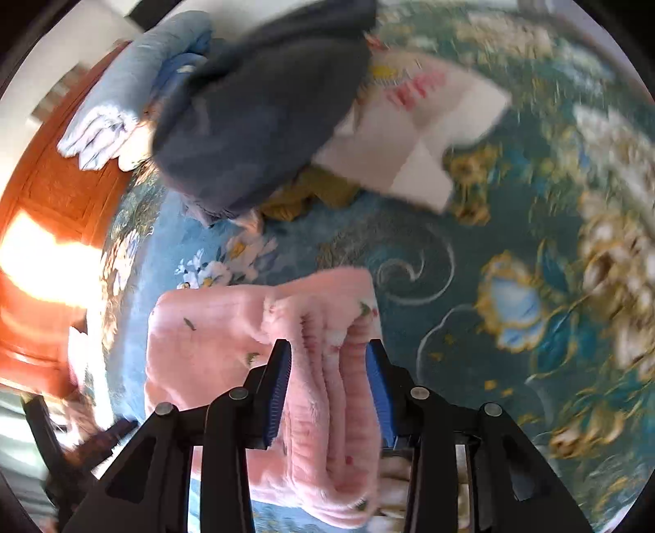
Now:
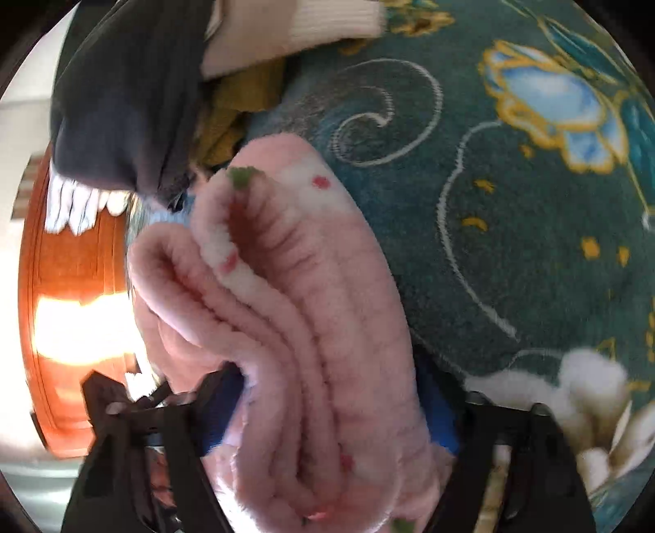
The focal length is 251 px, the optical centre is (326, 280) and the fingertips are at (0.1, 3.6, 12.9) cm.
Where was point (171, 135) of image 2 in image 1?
[262, 186]
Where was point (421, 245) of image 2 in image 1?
[405, 357]
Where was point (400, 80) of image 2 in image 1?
[435, 254]
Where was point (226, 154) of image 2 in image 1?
[287, 217]
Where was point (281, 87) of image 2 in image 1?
[354, 196]
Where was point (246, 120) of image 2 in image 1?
[313, 203]
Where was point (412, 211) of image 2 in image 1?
[407, 338]
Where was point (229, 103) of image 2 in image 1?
[312, 186]
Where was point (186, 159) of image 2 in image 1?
[253, 204]
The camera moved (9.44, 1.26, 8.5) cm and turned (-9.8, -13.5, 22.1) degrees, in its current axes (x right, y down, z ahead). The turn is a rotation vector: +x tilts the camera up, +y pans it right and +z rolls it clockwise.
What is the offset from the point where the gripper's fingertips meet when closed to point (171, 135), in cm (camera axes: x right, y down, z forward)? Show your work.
Match in image 1: (262, 186)
Lens distortion: too large to triangulate
Depth by eye ≈ 15.1 cm
Right of the camera ≈ -12.7 cm
Down from the camera ≈ -11.9 cm
Offset = (right, down, depth) − fingertips = (-12.7, -11.9, 15.1) − (0.1, 3.6, 12.9) = (-12.8, -15.5, 2.2) cm
If I closed now, would that point be between the fingertips? no
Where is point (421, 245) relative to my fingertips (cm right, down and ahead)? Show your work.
Match in image 1: (405, 357)
Lens distortion: too large to triangulate
Depth by eye ≈ 13.0 cm
Right of the camera ≈ 5.2 cm
Down from the camera ≈ -1.9 cm
Offset = (right, down, depth) − fingertips = (5.2, -1.9, 13.0) − (0.1, 3.6, 12.9) = (5.1, -5.5, 0.1) cm
If I closed now, would that point be between the fingertips? no
